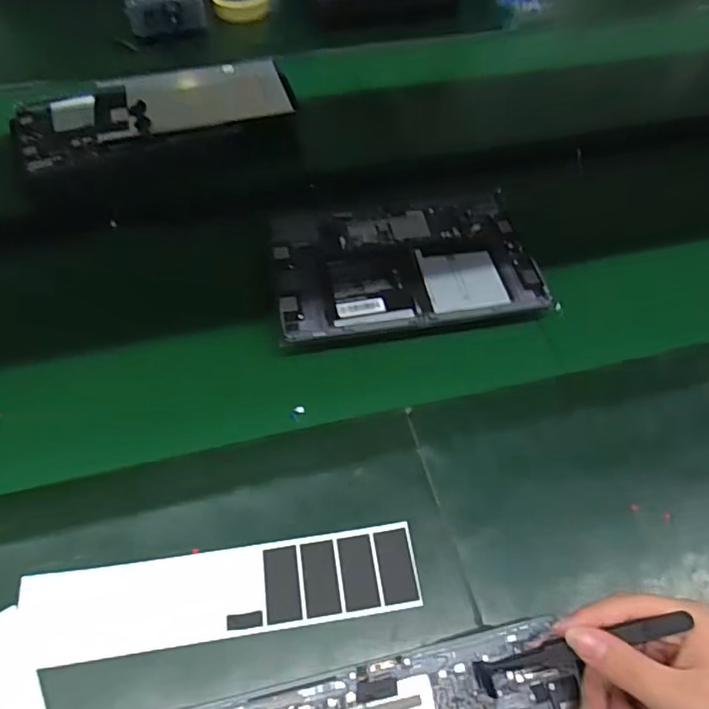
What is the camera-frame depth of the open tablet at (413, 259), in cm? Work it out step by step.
Edges: (276, 292), (535, 260)
True span parallel to the image plane ≈ 26.1 cm
Span in pixels = √((535 - 276)² + (292 - 260)²) = 261 px
Focal length ≈ 540 px
Depth = focal length × true span / span in pixels = 540 × 26.1 / 261 = 54.0 cm
